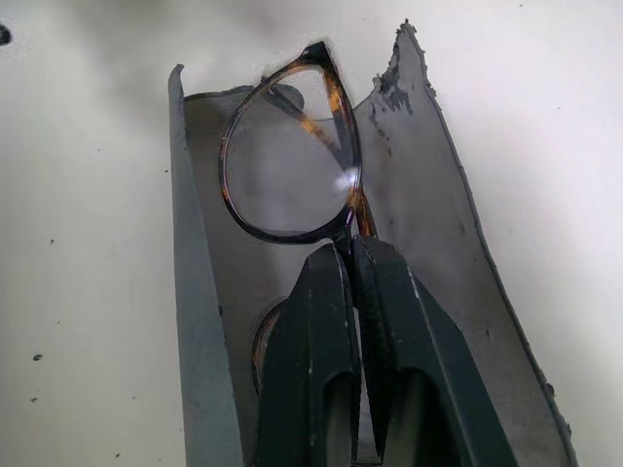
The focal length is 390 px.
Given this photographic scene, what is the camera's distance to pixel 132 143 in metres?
0.171

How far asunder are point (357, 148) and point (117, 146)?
0.114m

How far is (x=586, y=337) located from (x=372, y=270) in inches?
4.84

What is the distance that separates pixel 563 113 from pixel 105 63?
232 millimetres

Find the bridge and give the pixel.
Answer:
[349, 227]

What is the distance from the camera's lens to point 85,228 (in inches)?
6.08

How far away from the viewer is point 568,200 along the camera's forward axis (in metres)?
0.171

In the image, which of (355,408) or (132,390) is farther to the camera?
(132,390)

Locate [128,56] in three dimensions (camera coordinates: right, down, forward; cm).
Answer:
(-9.2, -8.8, 19.3)

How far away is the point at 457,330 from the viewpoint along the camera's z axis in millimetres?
68

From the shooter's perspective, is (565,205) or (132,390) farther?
(565,205)

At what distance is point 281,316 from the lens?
7.1 centimetres

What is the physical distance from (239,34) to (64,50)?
89mm

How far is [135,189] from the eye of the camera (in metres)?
0.161

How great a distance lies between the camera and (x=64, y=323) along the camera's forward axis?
139 mm

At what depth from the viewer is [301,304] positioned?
0.233 feet

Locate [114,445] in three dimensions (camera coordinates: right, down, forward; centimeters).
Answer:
(-6.3, 6.9, 12.2)

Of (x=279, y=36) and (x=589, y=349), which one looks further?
(x=279, y=36)
